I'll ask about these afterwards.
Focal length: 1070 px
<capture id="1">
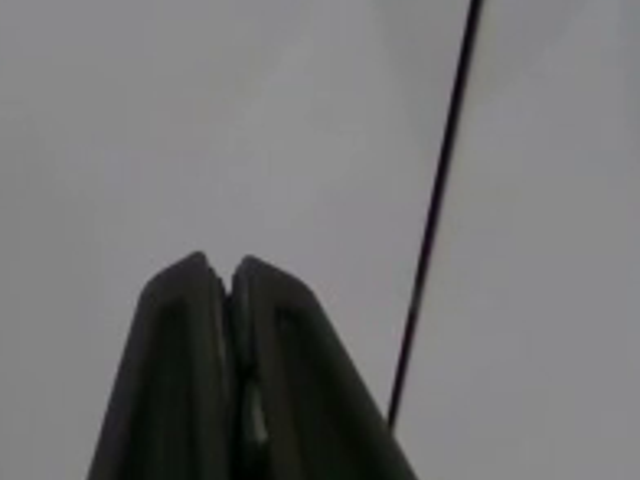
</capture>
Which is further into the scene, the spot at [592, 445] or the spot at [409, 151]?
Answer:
The spot at [592, 445].
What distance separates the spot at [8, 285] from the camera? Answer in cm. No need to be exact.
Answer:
Roughly 45 cm.
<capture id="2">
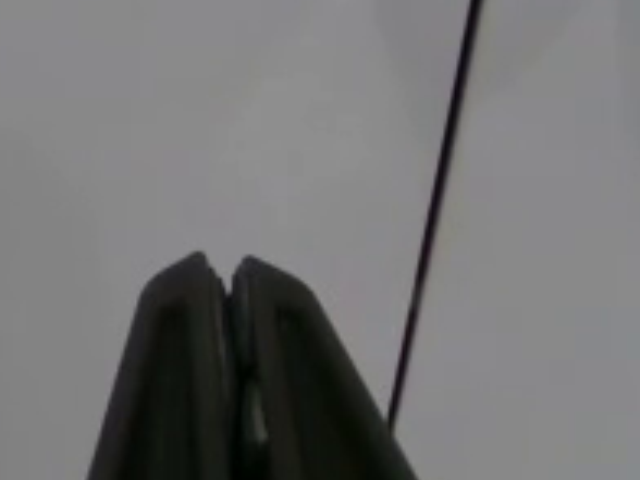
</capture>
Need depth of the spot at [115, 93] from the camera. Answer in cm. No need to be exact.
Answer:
Roughly 39 cm.
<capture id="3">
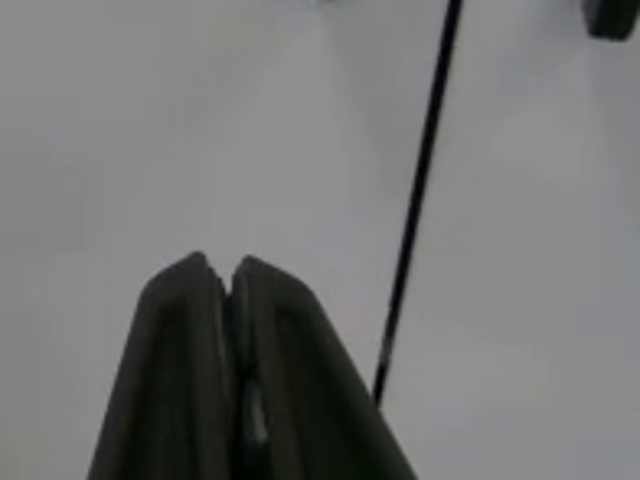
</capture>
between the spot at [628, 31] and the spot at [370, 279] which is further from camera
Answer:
The spot at [370, 279].
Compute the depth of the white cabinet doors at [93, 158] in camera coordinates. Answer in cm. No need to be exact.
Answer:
Roughly 38 cm.
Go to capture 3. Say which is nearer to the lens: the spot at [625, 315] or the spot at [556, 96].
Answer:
The spot at [556, 96].
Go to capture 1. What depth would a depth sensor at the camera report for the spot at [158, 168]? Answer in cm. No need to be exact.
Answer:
Roughly 41 cm.
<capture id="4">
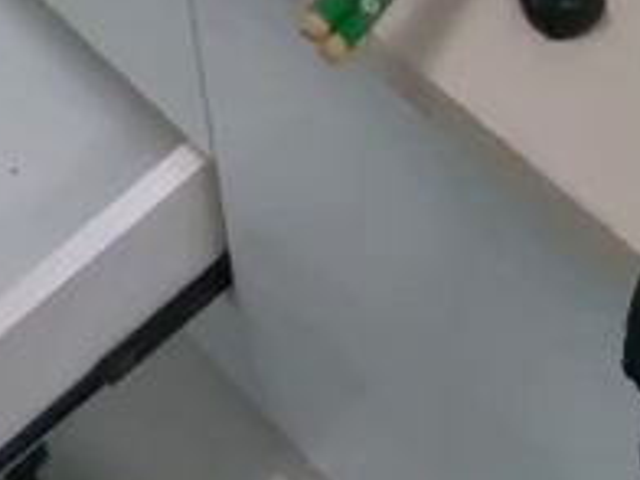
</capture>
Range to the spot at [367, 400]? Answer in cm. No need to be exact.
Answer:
Roughly 60 cm.
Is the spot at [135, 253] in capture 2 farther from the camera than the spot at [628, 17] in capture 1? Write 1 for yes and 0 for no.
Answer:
1
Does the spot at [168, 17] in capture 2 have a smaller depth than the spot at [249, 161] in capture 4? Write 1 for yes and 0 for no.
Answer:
1
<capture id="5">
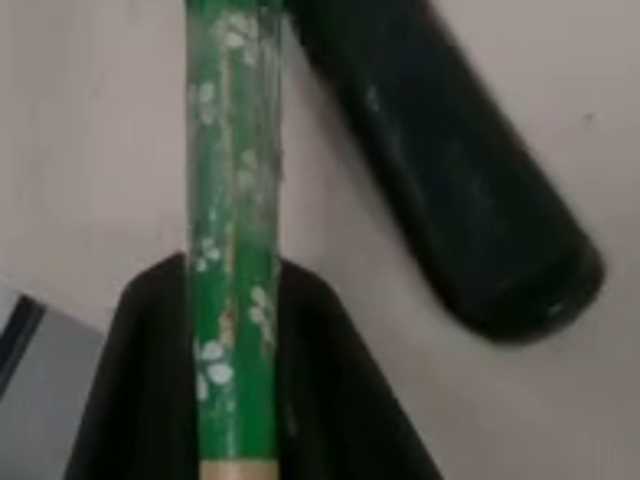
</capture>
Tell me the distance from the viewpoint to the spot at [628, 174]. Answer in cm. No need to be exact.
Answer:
Roughly 15 cm.
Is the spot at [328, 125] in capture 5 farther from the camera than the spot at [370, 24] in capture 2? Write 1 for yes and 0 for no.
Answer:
0
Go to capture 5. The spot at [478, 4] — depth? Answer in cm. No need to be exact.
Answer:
Roughly 15 cm.
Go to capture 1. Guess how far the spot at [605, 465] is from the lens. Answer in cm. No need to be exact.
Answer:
Roughly 50 cm.
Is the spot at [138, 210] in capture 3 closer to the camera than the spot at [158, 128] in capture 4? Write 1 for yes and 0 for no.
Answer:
1
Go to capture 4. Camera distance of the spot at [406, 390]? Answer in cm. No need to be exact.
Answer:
Roughly 53 cm.
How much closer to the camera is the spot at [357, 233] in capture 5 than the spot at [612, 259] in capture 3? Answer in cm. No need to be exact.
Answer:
24 cm.
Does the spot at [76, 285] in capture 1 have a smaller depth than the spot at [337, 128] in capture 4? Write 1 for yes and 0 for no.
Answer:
0
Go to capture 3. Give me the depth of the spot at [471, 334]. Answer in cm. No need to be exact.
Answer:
Roughly 41 cm.
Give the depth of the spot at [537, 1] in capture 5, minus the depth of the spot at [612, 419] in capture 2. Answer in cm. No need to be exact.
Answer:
-33 cm.
